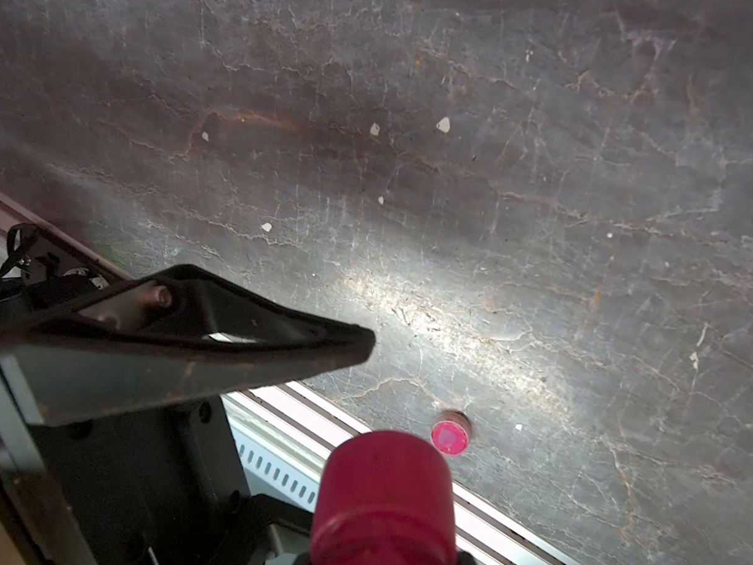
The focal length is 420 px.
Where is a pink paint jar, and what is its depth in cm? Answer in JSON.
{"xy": [385, 535], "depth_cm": 8.1}
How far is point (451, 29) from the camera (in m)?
0.253
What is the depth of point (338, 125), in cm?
29.4
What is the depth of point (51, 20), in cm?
33.7
